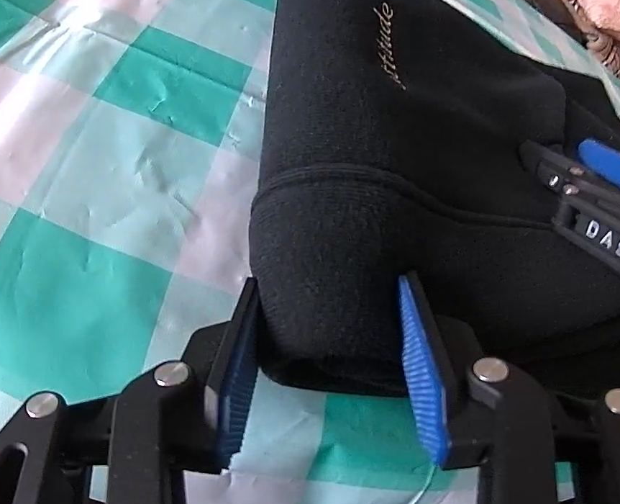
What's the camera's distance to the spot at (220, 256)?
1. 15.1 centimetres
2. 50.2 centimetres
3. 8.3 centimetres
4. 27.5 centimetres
1
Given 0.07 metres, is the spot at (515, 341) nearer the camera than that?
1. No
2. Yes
1
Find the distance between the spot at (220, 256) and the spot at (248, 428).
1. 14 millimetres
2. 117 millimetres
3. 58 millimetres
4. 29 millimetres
3
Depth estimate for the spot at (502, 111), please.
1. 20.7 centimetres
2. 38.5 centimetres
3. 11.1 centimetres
1
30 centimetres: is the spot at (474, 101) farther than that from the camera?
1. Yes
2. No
2
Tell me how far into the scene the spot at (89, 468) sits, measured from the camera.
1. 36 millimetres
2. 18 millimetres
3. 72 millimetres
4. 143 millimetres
3
